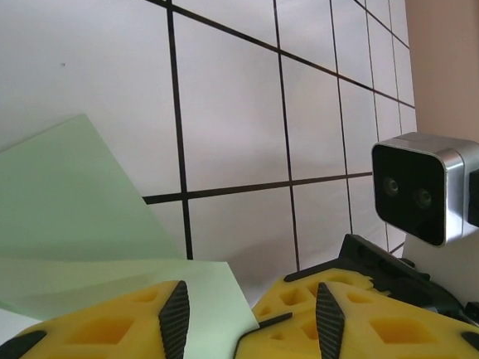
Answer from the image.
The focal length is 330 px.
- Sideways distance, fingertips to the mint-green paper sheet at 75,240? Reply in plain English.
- Close to 6.9 cm to the left.
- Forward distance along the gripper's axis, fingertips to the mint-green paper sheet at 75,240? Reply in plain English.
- 3.4 cm ahead.
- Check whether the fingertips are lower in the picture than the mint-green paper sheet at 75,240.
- Yes.
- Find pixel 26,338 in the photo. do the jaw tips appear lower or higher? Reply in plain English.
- In the photo, the jaw tips appear higher than pixel 26,338.
